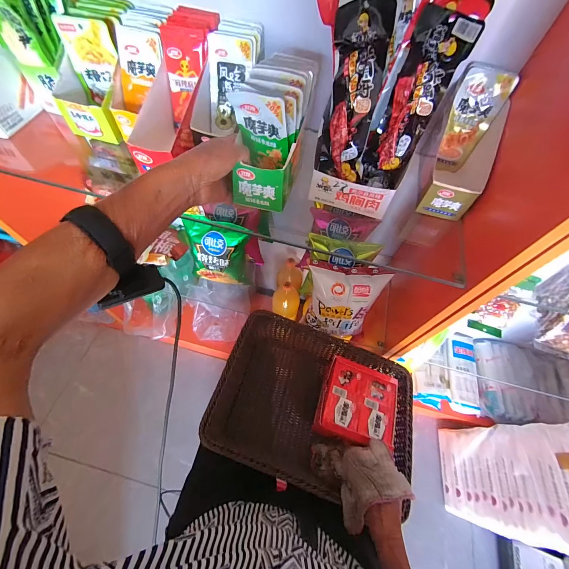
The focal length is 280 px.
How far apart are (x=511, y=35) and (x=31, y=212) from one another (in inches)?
36.82

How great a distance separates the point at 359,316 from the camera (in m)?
0.585

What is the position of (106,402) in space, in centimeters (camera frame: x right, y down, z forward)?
(-72.2, 47.6, 112.7)

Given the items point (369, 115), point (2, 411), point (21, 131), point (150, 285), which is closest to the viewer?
point (2, 411)

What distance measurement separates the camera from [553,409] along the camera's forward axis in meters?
0.884

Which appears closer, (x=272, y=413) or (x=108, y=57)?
(x=108, y=57)

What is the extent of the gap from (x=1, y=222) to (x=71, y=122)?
0.291 m

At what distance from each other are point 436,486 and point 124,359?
1286 mm

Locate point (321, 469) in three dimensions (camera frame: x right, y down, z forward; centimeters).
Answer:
(6.9, 34.8, 52.4)

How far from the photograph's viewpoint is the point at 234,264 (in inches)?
26.37

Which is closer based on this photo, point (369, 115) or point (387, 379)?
point (369, 115)

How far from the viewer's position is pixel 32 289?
0.220m

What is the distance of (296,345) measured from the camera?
65.9 cm

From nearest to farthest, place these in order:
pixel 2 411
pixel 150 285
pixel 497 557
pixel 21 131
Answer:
pixel 2 411 → pixel 150 285 → pixel 21 131 → pixel 497 557

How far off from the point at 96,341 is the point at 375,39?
1.346 m

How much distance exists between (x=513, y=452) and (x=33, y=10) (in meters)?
1.405

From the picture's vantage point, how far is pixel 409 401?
0.581 metres

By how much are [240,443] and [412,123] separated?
633 mm

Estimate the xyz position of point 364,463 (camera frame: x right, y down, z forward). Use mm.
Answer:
(132, 297, 461)

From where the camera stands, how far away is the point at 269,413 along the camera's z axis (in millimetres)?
613

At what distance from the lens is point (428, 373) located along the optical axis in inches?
38.82

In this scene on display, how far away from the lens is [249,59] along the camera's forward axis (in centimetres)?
44.2

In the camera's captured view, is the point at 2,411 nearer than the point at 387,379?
Yes
